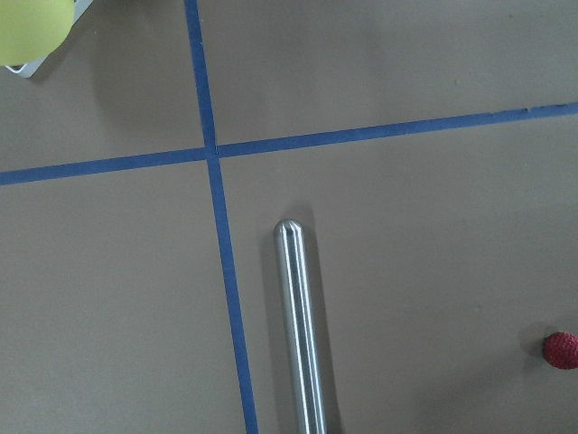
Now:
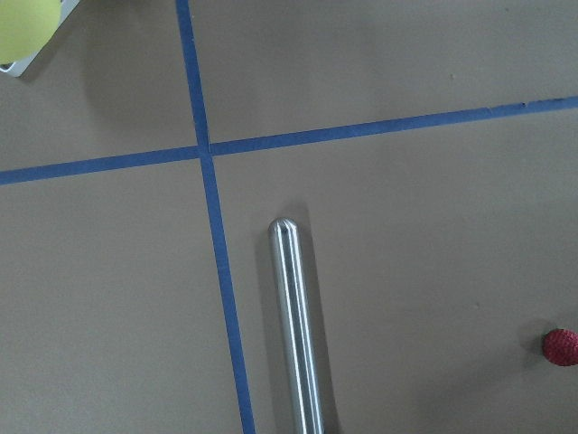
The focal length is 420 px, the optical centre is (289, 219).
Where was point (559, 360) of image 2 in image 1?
[560, 363]
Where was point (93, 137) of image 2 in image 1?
[101, 138]
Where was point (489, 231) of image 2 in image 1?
[492, 234]
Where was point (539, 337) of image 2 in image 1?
[540, 340]
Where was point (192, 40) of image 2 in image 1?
[201, 43]
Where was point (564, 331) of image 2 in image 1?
[564, 334]
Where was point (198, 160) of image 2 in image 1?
[205, 162]
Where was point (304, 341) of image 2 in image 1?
[308, 341]
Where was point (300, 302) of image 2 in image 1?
[304, 303]
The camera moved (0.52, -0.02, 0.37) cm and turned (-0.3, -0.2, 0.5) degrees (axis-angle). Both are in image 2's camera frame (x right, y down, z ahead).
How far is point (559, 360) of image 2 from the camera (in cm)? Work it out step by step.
Same point in image 1: (560, 363)
Lens distortion: small
With the camera's turn undone = (560, 363) rotated by (0.3, 0.2, -0.5) degrees = (563, 358)
Disparity in x = 563 - 559 = 4 px, too small to triangulate
Depth by eye ~ 35.2 cm
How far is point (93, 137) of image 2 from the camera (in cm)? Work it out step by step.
Same point in image 1: (101, 138)
Lens distortion: small
With the camera's turn undone = (101, 138) rotated by (0.3, 0.2, -0.5) degrees = (102, 137)
Disparity in x = 102 - 93 = 9 px, too small to triangulate
Depth by eye ~ 31.7 cm
